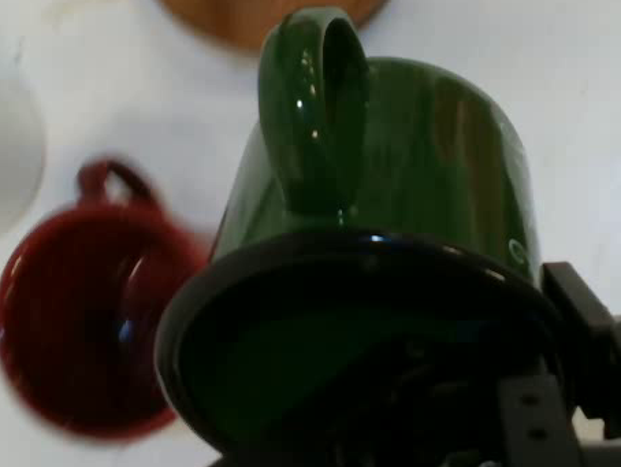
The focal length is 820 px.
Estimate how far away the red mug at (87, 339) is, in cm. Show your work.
True span ≈ 12.3 cm
Endpoints: (69, 434), (123, 163)
Span in the image = √((123 − 69)² + (434 − 163)²) = 276 px
Depth = focal length × true span / span in the image = 820 × 12.3 / 276 = 36.5 cm
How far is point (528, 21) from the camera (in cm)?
40.4
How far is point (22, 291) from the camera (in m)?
0.354
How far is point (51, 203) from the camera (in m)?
0.444
